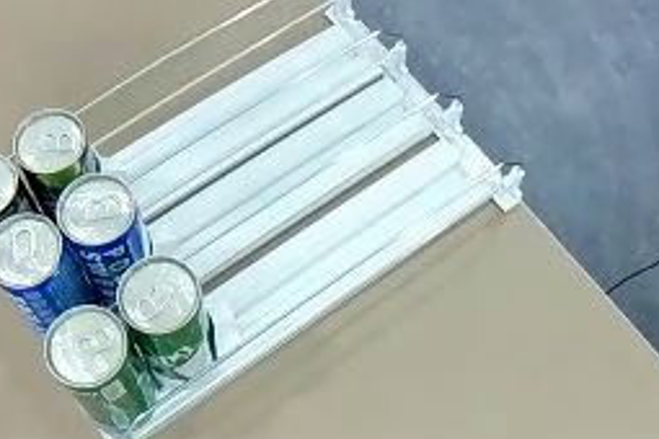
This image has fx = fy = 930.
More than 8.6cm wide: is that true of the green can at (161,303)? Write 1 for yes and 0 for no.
0
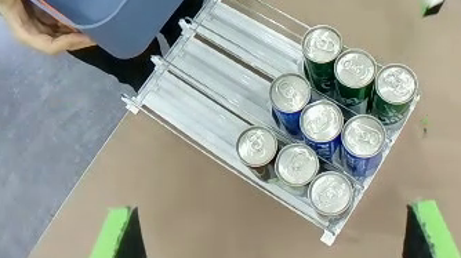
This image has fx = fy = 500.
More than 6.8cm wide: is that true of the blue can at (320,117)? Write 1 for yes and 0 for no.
0
